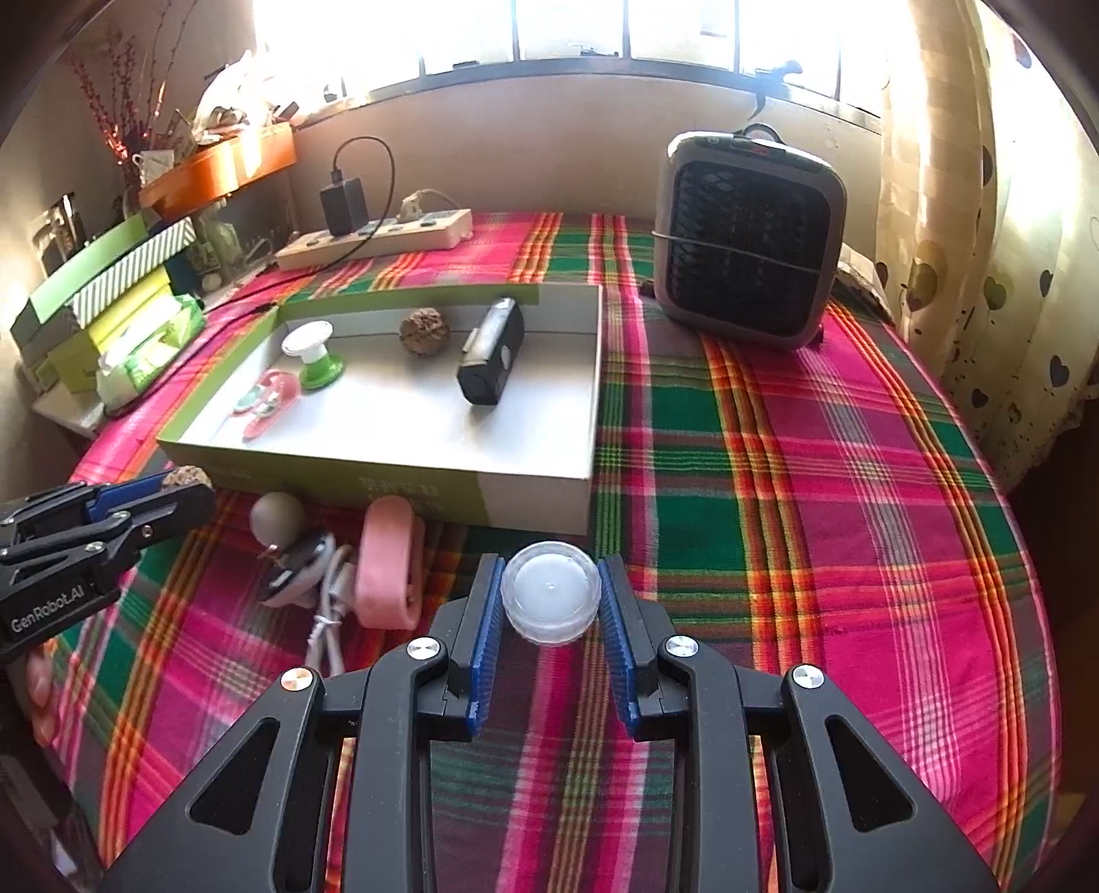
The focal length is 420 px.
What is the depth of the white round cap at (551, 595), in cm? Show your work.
Physical span ≈ 2.9 cm
Endpoints: (551, 541), (551, 645)
Apparent span = 645 - 541 = 104 px
Distance = focal length * physical span / apparent span = 420 * 2.9 / 104 = 11.7 cm
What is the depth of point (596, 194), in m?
0.469
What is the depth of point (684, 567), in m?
0.151
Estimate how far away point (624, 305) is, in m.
0.283
